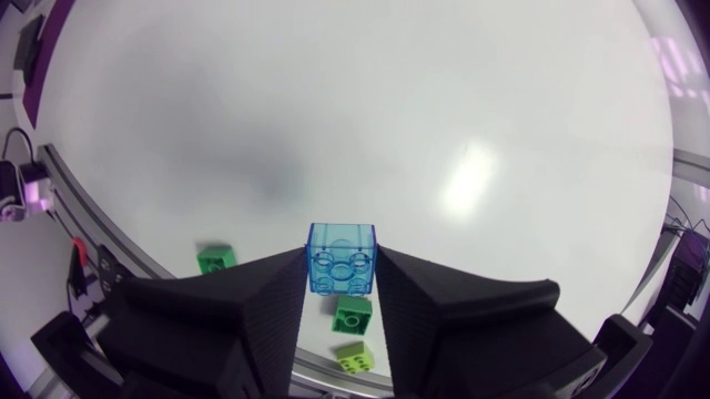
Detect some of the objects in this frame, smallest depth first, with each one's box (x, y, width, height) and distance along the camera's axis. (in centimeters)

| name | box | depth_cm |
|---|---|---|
| lime green toy brick | [197, 247, 39, 28] | 20.2 |
| lime green toy brick | [332, 296, 41, 40] | 20.7 |
| lime green toy brick | [336, 341, 39, 34] | 22.1 |

